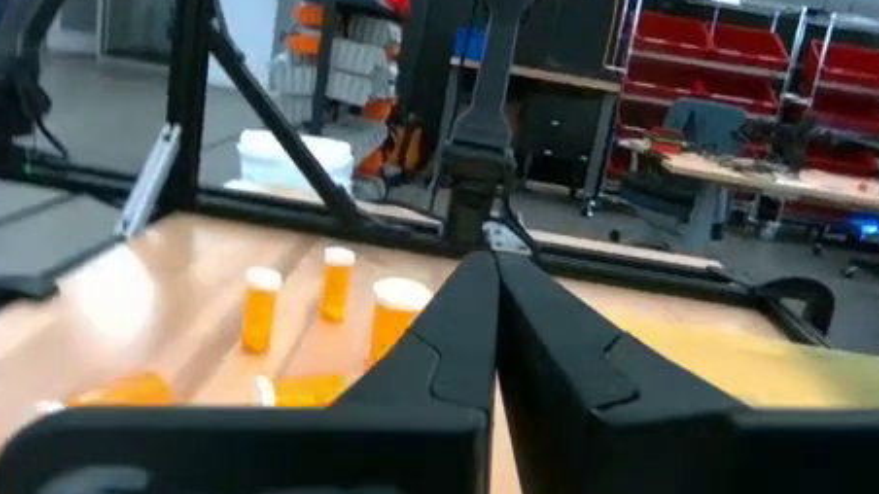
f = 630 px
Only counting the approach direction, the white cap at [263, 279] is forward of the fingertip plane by 12.7 in.
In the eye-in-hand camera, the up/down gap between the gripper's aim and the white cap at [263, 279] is 7.5 in down.
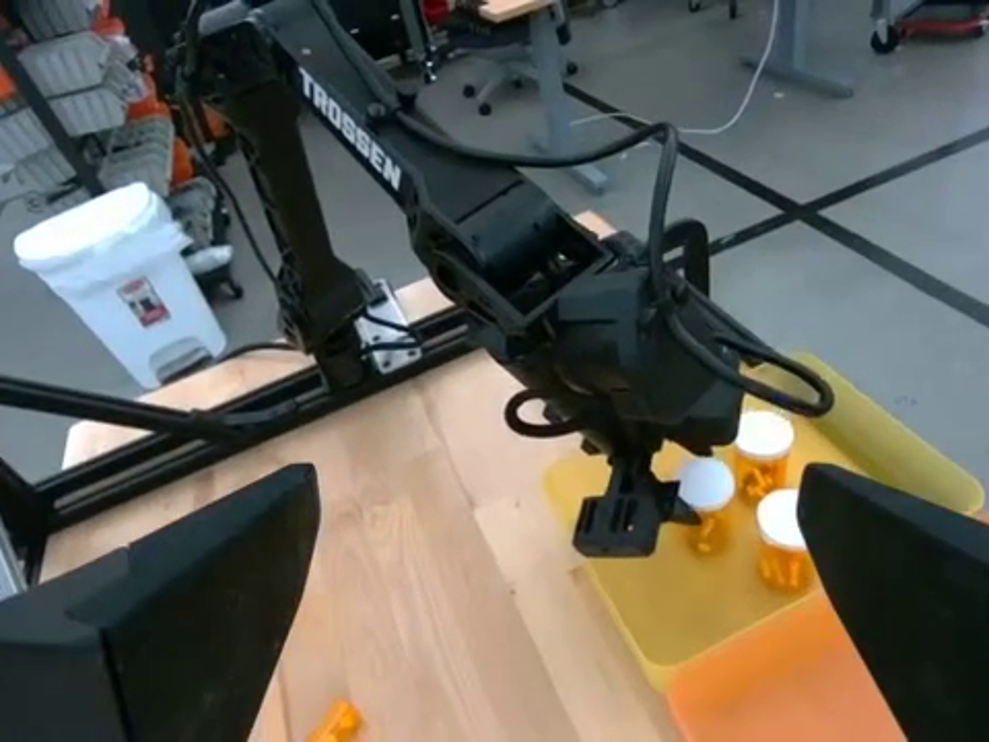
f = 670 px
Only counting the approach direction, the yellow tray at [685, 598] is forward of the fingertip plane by 12.0 in.
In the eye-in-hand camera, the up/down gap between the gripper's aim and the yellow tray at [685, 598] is 10.7 in down.
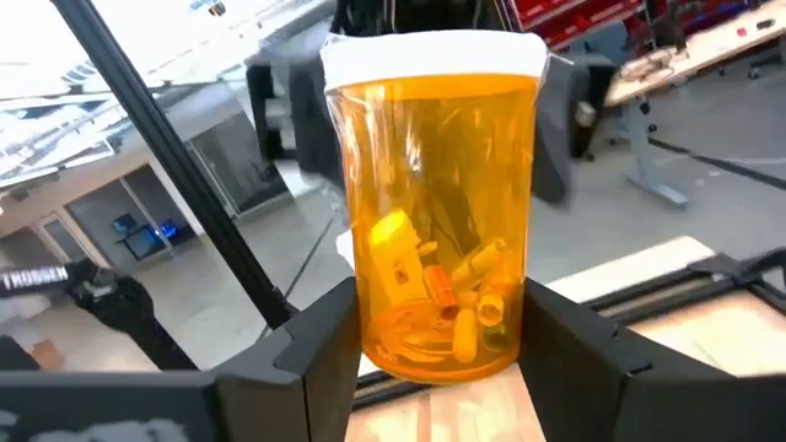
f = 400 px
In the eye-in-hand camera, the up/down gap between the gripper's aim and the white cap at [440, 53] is 2.3 in up.
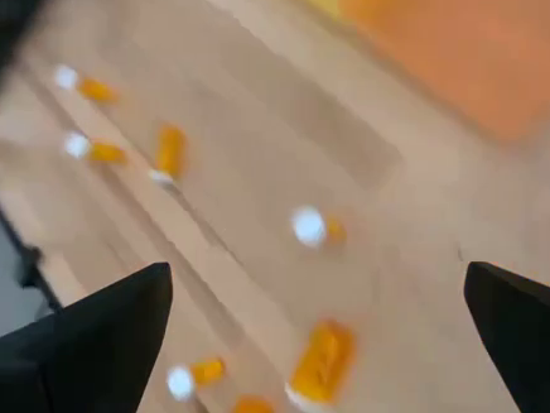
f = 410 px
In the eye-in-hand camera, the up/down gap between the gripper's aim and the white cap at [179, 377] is 8.7 in down.
